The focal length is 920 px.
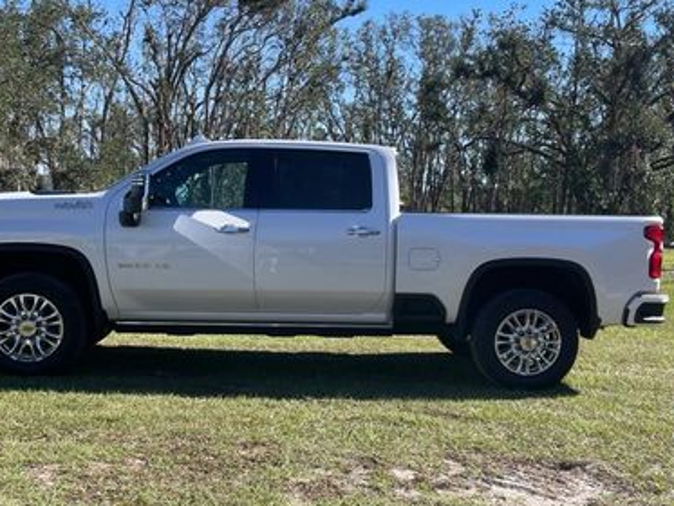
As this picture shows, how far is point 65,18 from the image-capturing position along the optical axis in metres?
36.1

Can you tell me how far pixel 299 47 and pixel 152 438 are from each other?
37.4 meters

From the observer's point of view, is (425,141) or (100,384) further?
(425,141)

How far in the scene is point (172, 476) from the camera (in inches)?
191

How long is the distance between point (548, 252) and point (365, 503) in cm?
356

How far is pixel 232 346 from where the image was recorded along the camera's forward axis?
9.74 meters

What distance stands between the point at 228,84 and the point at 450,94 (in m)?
15.2

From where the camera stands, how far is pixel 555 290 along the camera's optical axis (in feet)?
25.6

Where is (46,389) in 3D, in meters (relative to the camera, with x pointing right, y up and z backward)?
(-2.20, -1.03, -6.87)

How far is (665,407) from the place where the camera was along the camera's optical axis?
7.14m

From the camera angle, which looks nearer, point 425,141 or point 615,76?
point 615,76

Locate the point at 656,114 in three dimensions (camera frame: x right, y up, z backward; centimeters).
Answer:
(1527, 658, -4440)

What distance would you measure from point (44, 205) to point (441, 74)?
45929 mm

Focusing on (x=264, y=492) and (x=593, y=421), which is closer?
(x=264, y=492)

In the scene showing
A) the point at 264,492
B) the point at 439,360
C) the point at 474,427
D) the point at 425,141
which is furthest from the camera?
the point at 425,141

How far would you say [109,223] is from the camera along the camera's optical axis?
7379mm

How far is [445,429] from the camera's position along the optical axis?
20.1 feet

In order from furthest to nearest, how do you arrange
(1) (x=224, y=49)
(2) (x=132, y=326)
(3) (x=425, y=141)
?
(3) (x=425, y=141)
(1) (x=224, y=49)
(2) (x=132, y=326)

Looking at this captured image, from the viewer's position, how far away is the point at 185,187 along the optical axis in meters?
7.53

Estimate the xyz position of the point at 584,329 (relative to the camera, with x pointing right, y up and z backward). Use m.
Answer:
(2.09, -0.65, -7.78)

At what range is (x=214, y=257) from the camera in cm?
737

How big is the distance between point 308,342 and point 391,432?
171 inches

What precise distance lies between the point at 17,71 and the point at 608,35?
3268 centimetres
